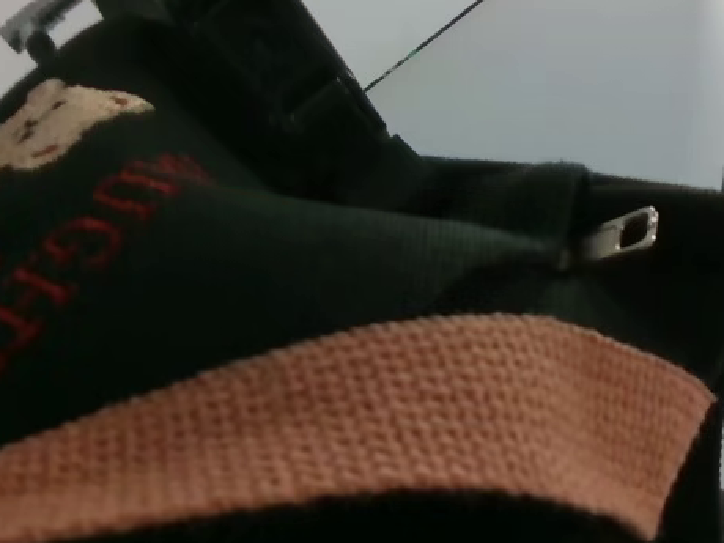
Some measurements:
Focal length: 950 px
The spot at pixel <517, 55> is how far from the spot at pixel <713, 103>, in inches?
8.0in.

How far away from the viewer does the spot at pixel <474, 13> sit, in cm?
98.2cm.

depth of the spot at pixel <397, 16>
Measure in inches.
37.1in.

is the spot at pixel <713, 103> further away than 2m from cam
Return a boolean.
False

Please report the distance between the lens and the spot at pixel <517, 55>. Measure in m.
0.912m.

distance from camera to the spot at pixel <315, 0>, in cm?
89.1cm.

